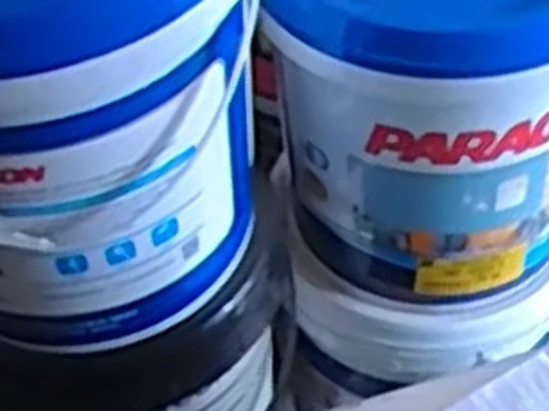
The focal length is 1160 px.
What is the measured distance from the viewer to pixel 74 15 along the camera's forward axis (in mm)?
603

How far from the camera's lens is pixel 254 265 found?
0.898m

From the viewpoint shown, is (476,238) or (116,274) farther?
(476,238)

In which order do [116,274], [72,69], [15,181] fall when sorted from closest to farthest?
[72,69] < [15,181] < [116,274]

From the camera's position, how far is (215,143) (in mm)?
726

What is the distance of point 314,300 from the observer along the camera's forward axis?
1.034 m

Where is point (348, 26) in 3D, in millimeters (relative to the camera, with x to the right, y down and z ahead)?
(53, -128, 818)

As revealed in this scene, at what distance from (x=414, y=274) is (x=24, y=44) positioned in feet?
1.636

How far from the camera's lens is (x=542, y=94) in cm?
84.9

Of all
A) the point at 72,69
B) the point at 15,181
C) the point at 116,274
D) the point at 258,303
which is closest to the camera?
the point at 72,69

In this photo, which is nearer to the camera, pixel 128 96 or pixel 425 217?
pixel 128 96

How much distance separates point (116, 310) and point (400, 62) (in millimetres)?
268

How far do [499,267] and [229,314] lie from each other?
0.263 metres

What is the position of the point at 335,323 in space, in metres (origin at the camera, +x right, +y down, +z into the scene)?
(0.054, 0.104, 1.041)

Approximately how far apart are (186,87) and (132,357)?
0.261m

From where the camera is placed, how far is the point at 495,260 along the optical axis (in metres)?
0.996

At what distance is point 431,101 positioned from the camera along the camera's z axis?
0.841m

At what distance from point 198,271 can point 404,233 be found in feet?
0.638

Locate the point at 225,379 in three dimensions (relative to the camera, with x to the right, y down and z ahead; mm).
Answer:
(-38, 136, 921)

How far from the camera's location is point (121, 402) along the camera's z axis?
2.893 feet

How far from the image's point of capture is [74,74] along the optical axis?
0.614 metres

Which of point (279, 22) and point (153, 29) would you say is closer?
point (153, 29)

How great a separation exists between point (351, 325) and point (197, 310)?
225 mm
